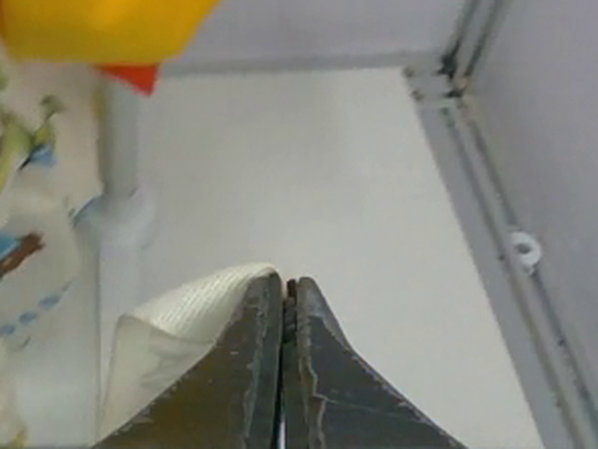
[request] what depth is the surface at column 11, row 387 at
I need it in centimetres. Just the number.
[reply] 38.3
[request] Relative to the camera, is the surface at column 293, row 231 farther off than the surface at column 120, row 92?
[reply] yes
[request] Measure the straight-line distance from the surface at column 356, row 199 to the surface at column 415, row 243. I need it in centimetres. Just the number.
[reply] 6.0
[request] Distance of the surface at column 300, row 249 from the lens, in centimetres? Just the number.
[reply] 67.3
[request] I want to know how far the surface at column 356, row 199 is from the camera. I need it in centimetres. Just the number.
[reply] 71.0
[request] What is the depth value of the surface at column 415, row 243, in centimetres? Just the number.
[reply] 69.4
[request] Depth reading at the surface at column 495, row 160, in centimetres? Just the number.
[reply] 80.2
